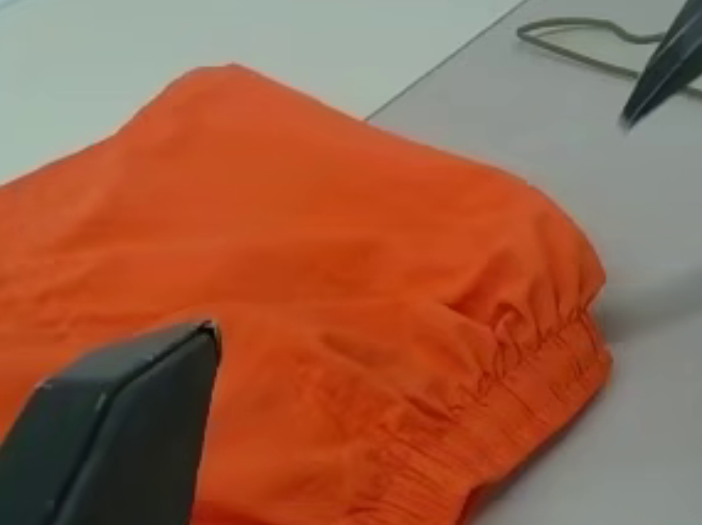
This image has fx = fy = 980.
Operator: What's the spatial distance between pixel (x=585, y=432) and pixel (x=639, y=262) (inches)? A rough figure will do.
Robot: 4
Operator: What's the distance to pixel (x=626, y=237) from the camera position (inches)? A rough figure will do.
Robot: 16
Operator: Can you tell if pixel (x=589, y=366) is closer to the camera than pixel (x=639, y=262)? Write 1 for yes and 0 for no.
Robot: 1
Operator: So how far is pixel (x=23, y=309) from pixel (x=626, y=237) (inches)? A rough figure will do.
Robot: 10
Operator: Okay, pixel (x=23, y=309) versus pixel (x=688, y=366): which one's closer to the camera?
Robot: pixel (x=688, y=366)
Operator: Quick one: pixel (x=585, y=432) or pixel (x=338, y=210), which is farther out from the camera?
Robot: pixel (x=338, y=210)
Operator: Kindly provide the distance between pixel (x=688, y=366) and pixel (x=338, y=210). (in inches) A rough figure will do.
Robot: 6
